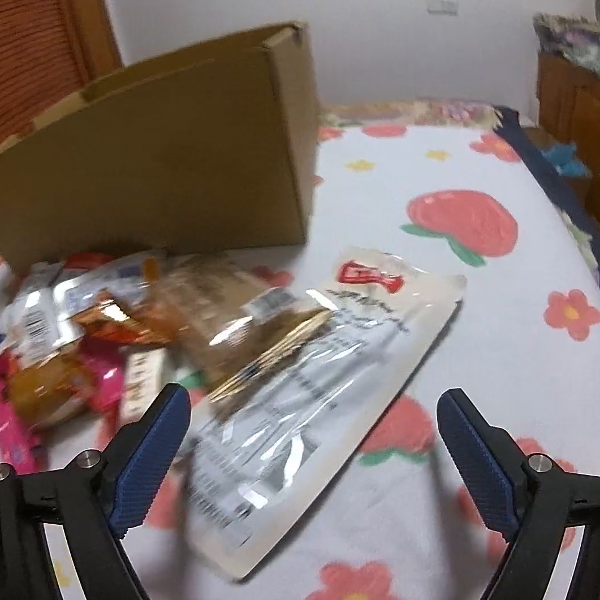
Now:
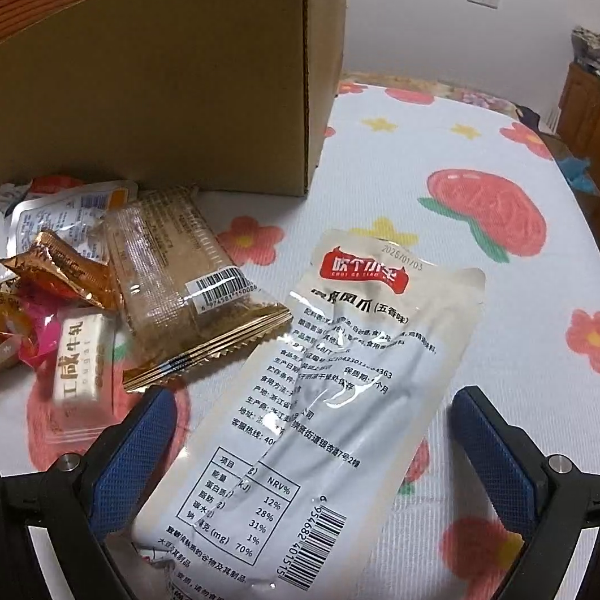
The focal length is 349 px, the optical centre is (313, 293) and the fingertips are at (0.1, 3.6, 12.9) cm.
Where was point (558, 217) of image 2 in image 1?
[528, 214]
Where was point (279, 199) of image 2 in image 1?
[284, 248]
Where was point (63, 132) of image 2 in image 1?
[90, 215]
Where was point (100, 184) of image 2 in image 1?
[131, 256]
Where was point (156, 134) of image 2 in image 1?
[174, 208]
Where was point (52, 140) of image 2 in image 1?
[80, 223]
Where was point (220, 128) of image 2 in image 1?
[226, 198]
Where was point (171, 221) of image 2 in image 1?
[212, 273]
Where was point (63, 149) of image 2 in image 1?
[92, 230]
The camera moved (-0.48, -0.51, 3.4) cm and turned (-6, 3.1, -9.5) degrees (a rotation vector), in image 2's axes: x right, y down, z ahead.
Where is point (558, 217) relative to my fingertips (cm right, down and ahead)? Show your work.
In image 1: (528, 214)
Lens distortion: too large to triangulate
Depth by eye ≈ 17.7 cm
Right of the camera ≈ 15.5 cm
Down from the camera ≈ -4.8 cm
From the fingertips = (right, down, depth) - fingertips = (15.5, -4.8, 17.7) - (0.1, 3.6, 12.9) = (15.4, -8.4, 4.8) cm
Would the fingertips close on that exact spot? no
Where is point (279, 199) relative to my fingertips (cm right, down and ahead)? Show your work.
In image 1: (284, 248)
Lens distortion: small
Without the rotation = (284, 248) rotated by (6, -3.1, 9.5) degrees = (275, 204)
Shift in y = 204 - 199 = 5 px, too small to triangulate
Depth by eye ≈ 17.8 cm
Right of the camera = (x - centre x) * depth / focal length = (279 - 313) * 17.8 / 349 = -1.7 cm
Down from the camera = (y - centre y) * depth / focal length = (199 - 293) * 17.8 / 349 = -4.8 cm
From the fingertips = (right, down, depth) - fingertips = (-1.7, -4.8, 17.8) - (0.1, 3.6, 12.9) = (-1.8, -8.4, 4.9) cm
Would the fingertips close on that exact spot? no
